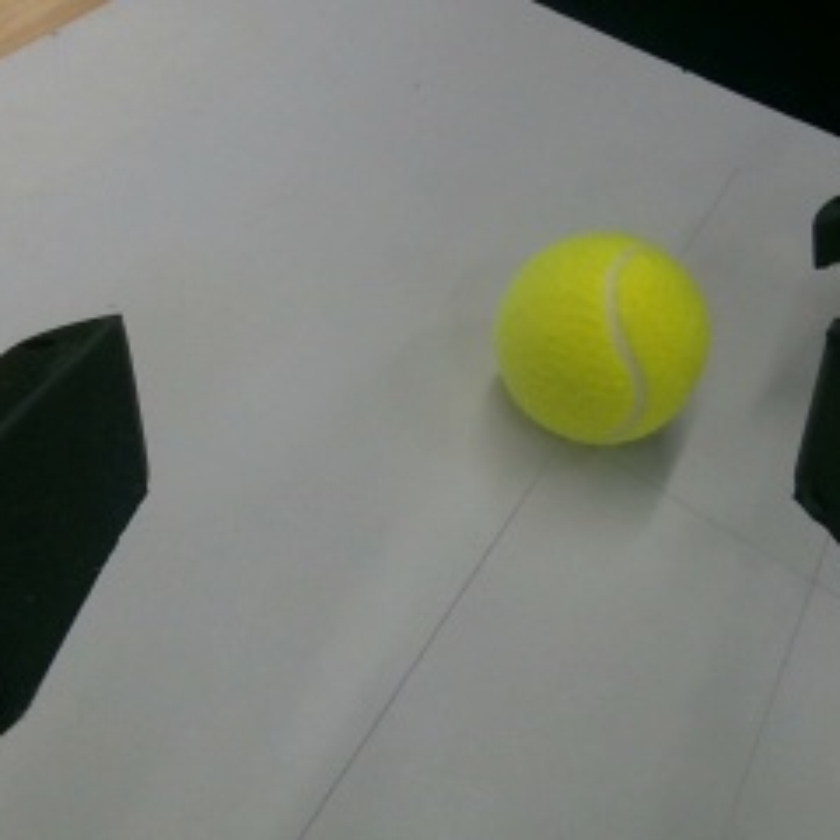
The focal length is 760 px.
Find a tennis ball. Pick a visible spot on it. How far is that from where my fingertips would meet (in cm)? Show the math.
Where the fingertips would meet: at (457, 387), depth ~ 10.8 cm
Tennis ball: at (600, 316), depth ~ 21.4 cm
Ahead = object depth - fingertip depth = 21.4 - 10.8 = 10.6 cm
Right of the fingertips ~ 4.5 cm
Down from the fingertips ~ -2.5 cm
Straight-line distance = sqrt(ahead**2 + right**2 + down**2) = sqrt(10.6**2 + 4.5**2 + (-2.5)**2) = 11.8 cm
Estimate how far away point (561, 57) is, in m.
0.40
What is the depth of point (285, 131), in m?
0.33
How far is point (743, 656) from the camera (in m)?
0.23
